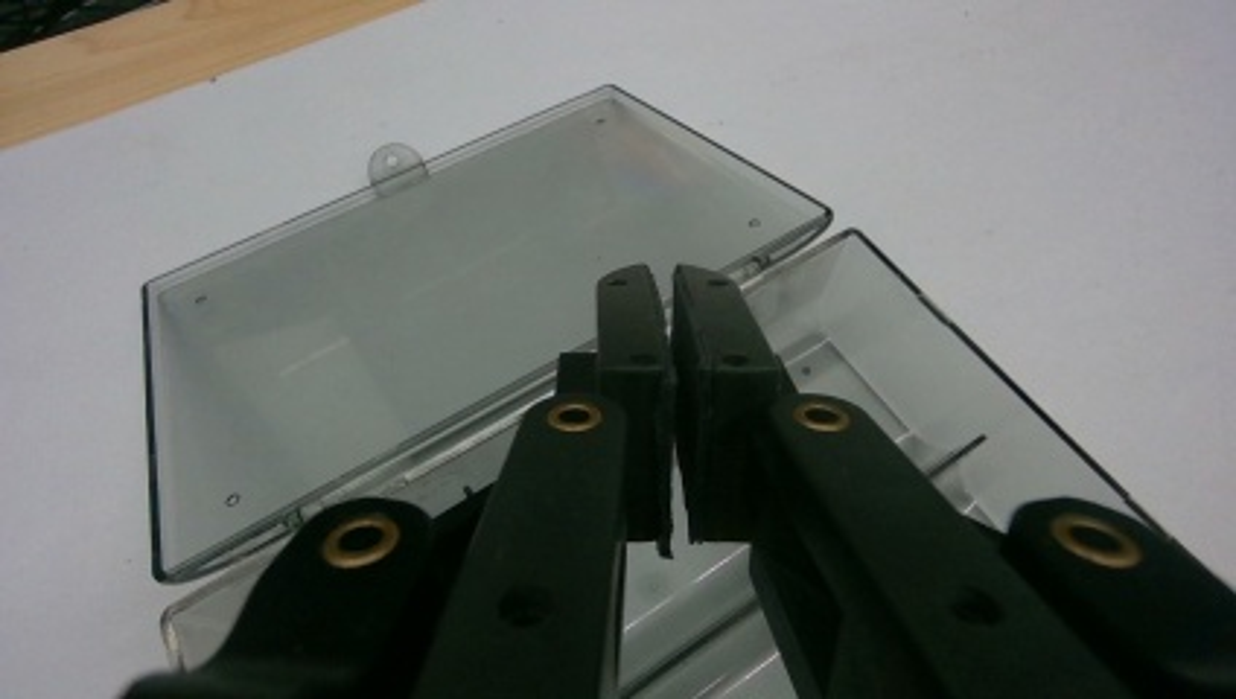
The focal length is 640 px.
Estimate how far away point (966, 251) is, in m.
0.225
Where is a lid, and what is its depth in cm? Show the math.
Position in the image: (383, 318)
Opposite edges: (153, 445), (700, 139)
Apparent size = sqrt((700 - 153)^2 + (445 - 139)^2) = 627 px
Real size: about 21.4 cm
Distance = focal length * real size / apparent size = 640 * 21.4 / 627 = 21.8 cm
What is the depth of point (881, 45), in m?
0.280
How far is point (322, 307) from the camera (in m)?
0.212
